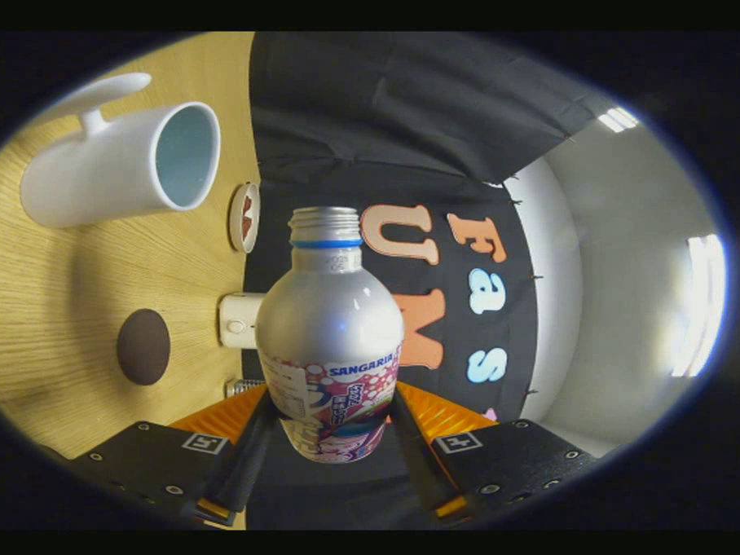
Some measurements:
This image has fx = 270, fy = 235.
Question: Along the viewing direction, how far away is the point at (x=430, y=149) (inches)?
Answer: Approx. 35.5 inches.

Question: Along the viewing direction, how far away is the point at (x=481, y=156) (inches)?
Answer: Approx. 36.9 inches.

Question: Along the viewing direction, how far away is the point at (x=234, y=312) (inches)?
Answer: Approx. 18.8 inches.

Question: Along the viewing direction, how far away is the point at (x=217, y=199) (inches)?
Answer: Approx. 15.8 inches.

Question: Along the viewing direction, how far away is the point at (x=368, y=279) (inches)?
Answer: Approx. 4.2 inches.

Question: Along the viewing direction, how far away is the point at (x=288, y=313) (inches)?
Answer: Approx. 3.7 inches.

